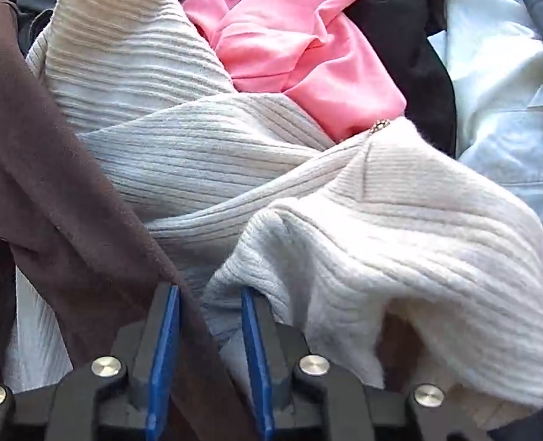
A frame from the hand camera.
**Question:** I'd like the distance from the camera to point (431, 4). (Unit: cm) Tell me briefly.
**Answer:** Around 16.9 cm.

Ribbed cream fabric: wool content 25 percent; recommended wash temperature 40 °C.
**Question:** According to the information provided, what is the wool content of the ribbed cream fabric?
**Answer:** 25 percent

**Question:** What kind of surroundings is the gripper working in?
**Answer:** A pile of crumpled clothes or fabrics

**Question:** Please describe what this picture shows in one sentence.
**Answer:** The picture shows a gripper with blue-edged fingers positioned above a pile of crumpled garments or fabrics, including ribbed cream, dark brown, bright pink, black and pale blue pieces.

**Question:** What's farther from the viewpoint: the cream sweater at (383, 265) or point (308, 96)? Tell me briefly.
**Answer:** Point (308, 96), by depth.

